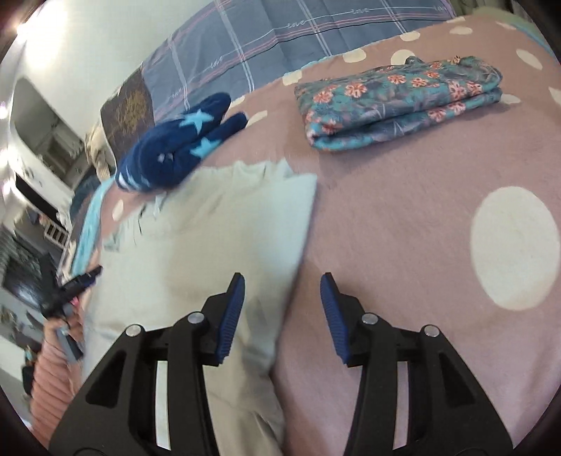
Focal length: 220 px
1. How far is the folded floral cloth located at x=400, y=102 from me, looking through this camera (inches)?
Approximately 5.0 inches
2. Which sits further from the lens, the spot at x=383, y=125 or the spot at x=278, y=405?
The spot at x=383, y=125
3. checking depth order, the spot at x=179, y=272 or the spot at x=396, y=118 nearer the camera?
The spot at x=396, y=118
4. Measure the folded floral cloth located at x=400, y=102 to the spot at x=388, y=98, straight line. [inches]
Approximately 0.5 inches
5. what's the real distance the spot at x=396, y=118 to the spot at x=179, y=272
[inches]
Approximately 9.5 inches
